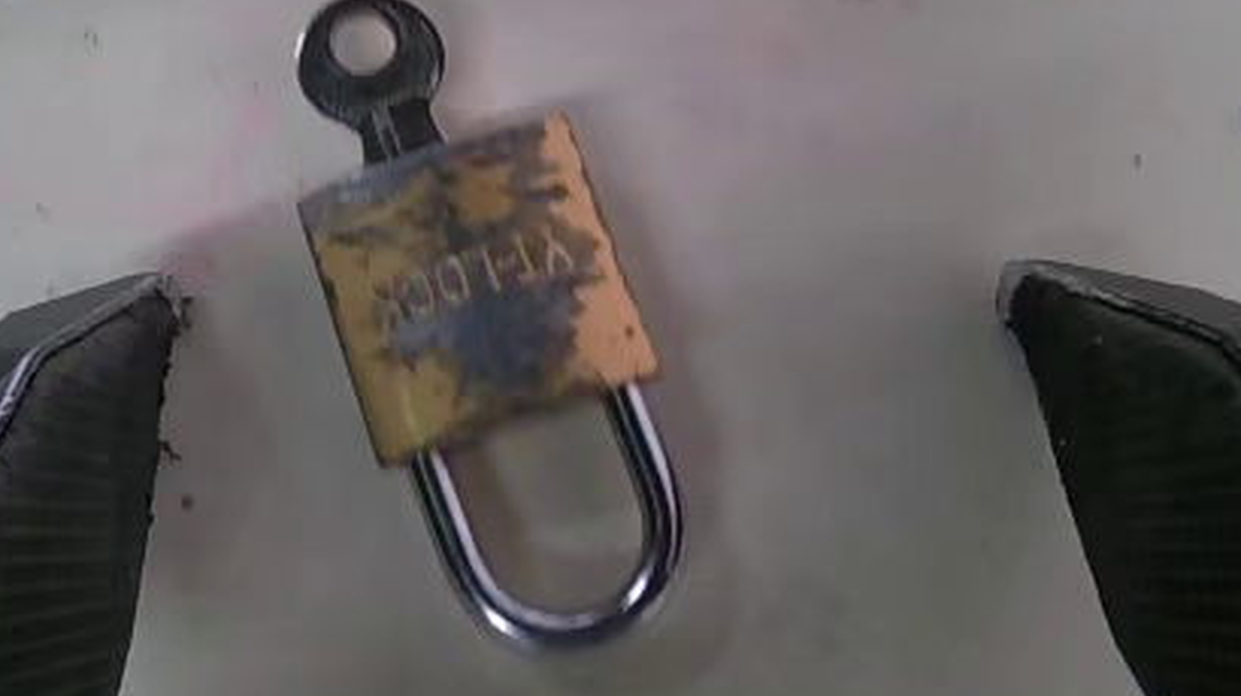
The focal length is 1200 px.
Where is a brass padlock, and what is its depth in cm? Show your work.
Location: (473, 279)
Opposite edges: (349, 364), (619, 263)
Apparent size = √((619 − 349)² + (364 − 263)²) = 288 px
Actual size ≈ 2.3 cm
Depth = focal length × actual size ÷ apparent size = 1200 × 2.3 ÷ 288 = 9.6 cm
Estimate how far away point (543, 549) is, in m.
0.096
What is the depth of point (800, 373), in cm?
10.1
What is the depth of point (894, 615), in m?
0.095
